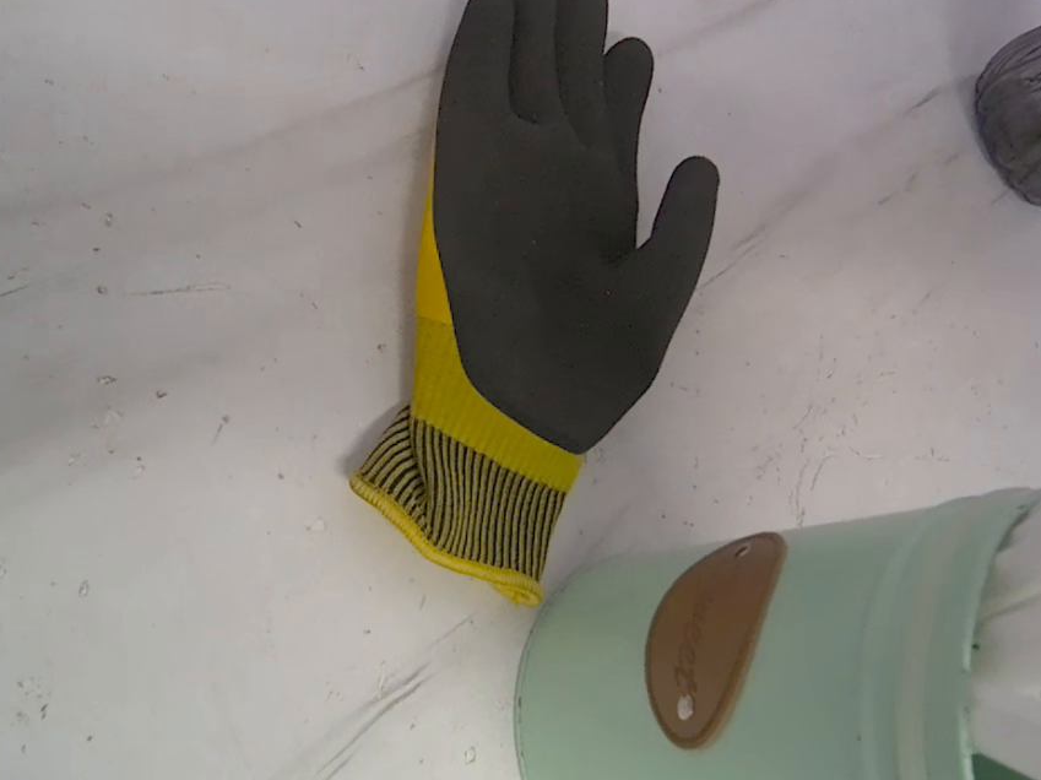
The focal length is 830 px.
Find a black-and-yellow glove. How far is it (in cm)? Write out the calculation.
Position in the image: (549, 308)
Opposite edges: (481, 578), (606, 27)
Size in the image = sqrt((606 - 481)^2 + (578 - 27)^2) = 565 px
Physical size ≈ 22.1 cm
Depth = focal length * physical size / size in the image = 830 * 22.1 / 565 = 32.5 cm
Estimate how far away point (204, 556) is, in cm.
24.3
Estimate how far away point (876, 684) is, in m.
0.16
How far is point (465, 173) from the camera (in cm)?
29.8
